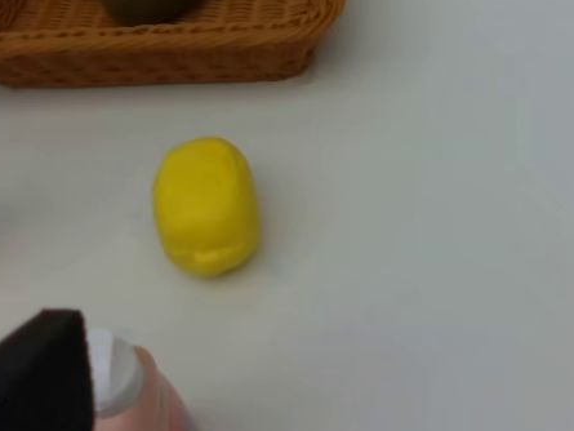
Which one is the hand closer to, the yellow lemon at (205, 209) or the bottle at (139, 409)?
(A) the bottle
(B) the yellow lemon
A

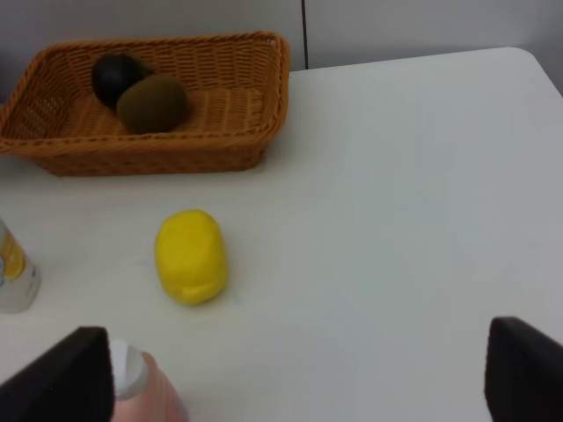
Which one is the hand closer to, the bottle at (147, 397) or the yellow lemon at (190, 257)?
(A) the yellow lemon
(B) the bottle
B

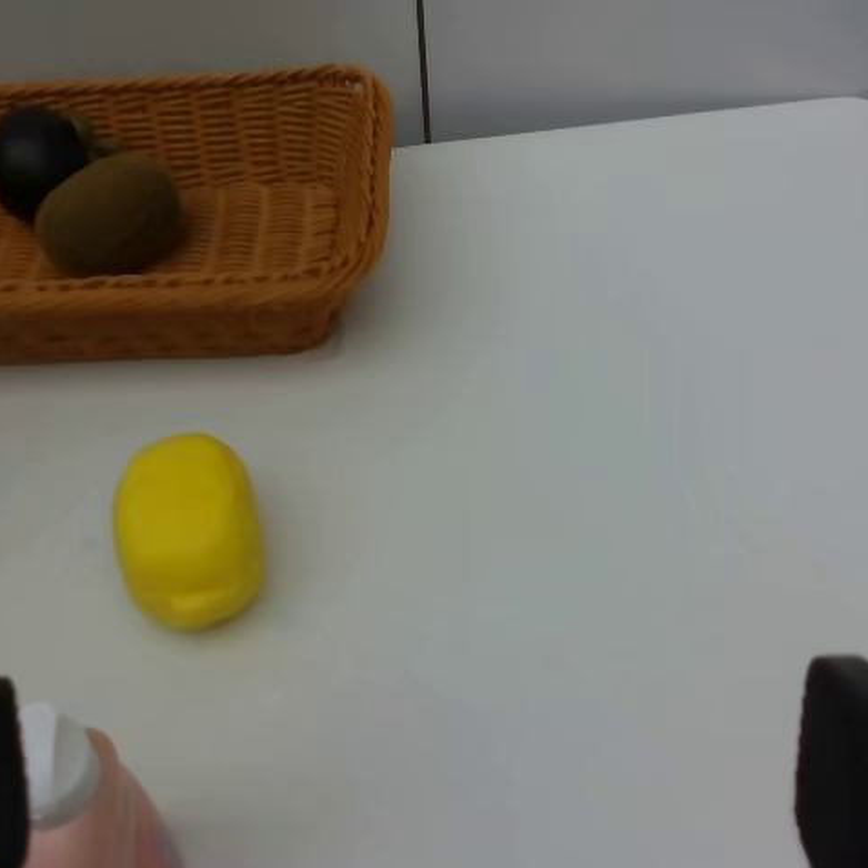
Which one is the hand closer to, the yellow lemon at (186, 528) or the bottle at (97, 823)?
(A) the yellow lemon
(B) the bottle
B

